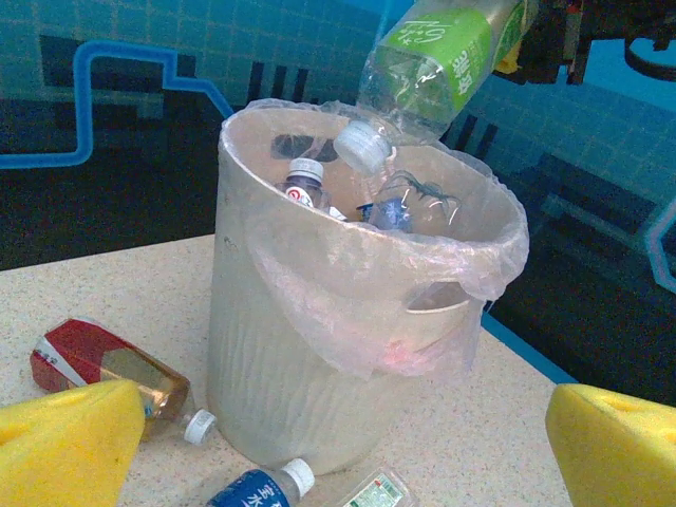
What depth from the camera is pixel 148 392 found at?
375 mm

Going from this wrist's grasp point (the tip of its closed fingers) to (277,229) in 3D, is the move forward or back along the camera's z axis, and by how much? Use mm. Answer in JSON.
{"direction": "forward", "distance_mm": 163}

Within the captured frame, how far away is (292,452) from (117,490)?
32.5cm

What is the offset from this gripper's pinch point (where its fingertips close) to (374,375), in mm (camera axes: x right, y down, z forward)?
(27, 59, 220)

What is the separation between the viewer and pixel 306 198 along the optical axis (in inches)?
14.39

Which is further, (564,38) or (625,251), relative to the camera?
(625,251)

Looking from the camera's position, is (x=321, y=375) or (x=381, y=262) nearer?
(x=381, y=262)

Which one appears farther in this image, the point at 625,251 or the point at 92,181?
the point at 625,251

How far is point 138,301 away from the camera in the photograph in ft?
1.797

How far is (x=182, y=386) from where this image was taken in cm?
40.0

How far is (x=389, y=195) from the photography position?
0.436 m

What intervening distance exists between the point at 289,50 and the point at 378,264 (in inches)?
20.16

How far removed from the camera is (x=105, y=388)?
0.084 meters

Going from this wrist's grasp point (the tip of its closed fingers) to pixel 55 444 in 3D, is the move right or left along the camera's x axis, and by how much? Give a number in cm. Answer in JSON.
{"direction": "left", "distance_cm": 4.8}

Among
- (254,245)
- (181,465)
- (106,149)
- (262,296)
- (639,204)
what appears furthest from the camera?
(639,204)

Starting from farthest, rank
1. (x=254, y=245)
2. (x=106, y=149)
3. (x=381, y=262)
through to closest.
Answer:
(x=106, y=149) → (x=254, y=245) → (x=381, y=262)

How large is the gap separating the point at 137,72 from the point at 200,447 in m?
0.447

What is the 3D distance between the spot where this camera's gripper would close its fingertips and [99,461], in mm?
50

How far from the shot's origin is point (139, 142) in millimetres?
557

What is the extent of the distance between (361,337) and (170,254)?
1.553 ft

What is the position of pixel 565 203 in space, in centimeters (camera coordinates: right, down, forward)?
(35.9, -7.8, 64.3)

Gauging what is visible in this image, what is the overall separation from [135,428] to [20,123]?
515 mm

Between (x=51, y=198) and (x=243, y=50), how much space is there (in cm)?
32.5

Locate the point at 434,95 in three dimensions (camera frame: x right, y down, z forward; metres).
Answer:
(0.056, -0.091, 0.238)

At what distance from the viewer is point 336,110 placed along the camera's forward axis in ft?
1.461

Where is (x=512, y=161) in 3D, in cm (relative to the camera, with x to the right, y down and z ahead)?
(29.5, -15.5, 69.0)

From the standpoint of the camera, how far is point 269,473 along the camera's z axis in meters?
0.351
